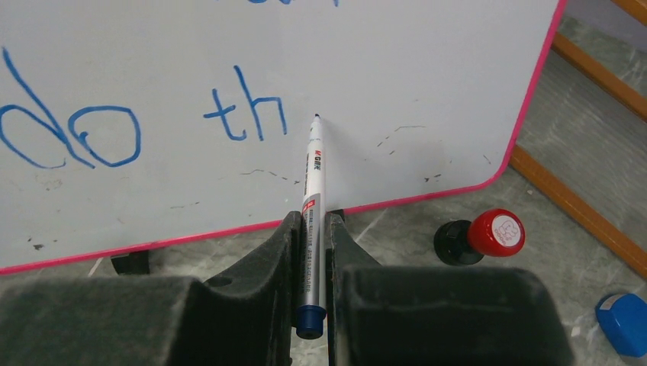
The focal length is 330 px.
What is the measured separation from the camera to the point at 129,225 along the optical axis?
233 millimetres

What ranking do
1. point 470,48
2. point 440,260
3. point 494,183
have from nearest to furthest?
point 470,48 → point 440,260 → point 494,183

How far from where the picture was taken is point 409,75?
21.8 centimetres

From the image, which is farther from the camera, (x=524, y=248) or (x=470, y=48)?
(x=524, y=248)

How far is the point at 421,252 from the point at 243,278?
247 millimetres

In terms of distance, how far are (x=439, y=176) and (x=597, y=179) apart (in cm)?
21.0

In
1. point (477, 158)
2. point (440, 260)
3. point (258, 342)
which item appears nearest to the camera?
point (258, 342)

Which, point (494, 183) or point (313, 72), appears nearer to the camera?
point (313, 72)

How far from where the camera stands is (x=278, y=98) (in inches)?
8.11

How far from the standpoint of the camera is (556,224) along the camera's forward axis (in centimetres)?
33.1

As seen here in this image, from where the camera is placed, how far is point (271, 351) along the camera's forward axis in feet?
0.239

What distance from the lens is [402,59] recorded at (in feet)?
0.690

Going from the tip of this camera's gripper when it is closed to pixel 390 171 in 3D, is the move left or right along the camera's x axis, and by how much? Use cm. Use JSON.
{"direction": "right", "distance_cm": 5.4}

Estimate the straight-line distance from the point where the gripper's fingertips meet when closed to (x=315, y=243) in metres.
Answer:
0.026

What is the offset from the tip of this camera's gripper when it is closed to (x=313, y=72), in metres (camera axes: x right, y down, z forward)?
(-0.004, -0.085, 0.053)

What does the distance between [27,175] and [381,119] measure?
22.4 cm

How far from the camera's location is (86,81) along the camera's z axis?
0.574ft

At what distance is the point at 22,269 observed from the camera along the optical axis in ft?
0.754

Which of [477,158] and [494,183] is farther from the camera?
[494,183]

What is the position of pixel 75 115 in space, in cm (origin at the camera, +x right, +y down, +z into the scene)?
(-14.2, -3.7, 18.3)

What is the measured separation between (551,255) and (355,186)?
0.214 m

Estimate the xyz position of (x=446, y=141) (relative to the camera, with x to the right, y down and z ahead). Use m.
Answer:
(0.092, -0.031, 0.259)

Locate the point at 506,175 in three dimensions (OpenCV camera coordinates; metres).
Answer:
(0.183, -0.006, 0.341)

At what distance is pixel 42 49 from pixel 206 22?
0.080 metres

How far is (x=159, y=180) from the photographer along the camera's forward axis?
8.61 inches

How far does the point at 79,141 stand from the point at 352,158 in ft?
0.565

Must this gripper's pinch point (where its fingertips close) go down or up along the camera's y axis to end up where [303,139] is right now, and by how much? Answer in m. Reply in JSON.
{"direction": "up", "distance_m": 0.048}
